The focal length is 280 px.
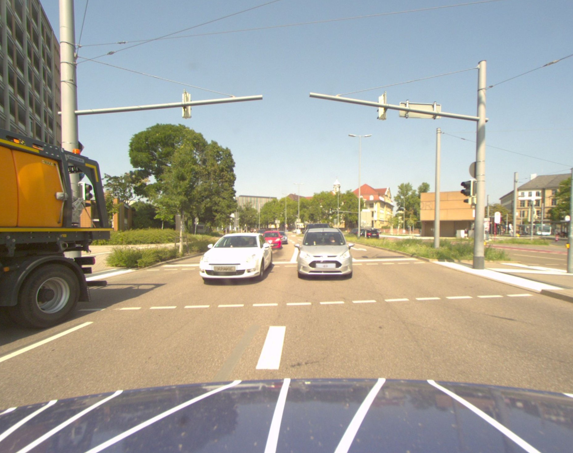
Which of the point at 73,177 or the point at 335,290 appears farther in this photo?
the point at 335,290

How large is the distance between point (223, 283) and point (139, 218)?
1787 inches

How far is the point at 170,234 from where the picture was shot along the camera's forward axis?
95.4 ft

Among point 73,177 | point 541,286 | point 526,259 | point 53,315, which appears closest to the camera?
point 53,315

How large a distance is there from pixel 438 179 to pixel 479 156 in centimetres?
638

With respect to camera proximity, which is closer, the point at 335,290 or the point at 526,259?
the point at 335,290

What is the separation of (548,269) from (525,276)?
3.42 m

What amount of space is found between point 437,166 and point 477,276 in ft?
29.0

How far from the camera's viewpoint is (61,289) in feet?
15.8

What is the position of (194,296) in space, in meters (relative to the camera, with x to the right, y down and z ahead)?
(-2.40, 1.84, 7.23)

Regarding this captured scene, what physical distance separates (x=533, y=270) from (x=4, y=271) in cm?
1558

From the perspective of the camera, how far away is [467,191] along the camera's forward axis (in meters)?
9.96

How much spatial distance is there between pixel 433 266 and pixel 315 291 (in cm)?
681

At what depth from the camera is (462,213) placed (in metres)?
44.8

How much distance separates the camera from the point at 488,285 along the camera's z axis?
7.76 m

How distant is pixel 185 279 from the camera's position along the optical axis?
387 inches

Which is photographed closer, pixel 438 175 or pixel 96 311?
pixel 96 311

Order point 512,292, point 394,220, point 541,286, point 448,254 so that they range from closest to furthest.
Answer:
point 512,292 < point 541,286 < point 448,254 < point 394,220

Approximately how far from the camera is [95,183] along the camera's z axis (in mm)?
5836

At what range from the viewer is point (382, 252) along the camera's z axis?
17.8 m

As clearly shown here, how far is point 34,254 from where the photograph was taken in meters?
4.87

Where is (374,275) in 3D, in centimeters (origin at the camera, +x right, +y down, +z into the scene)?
(308, 171, 962)

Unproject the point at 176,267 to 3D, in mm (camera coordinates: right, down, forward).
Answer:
(-5079, 1921, 12890)
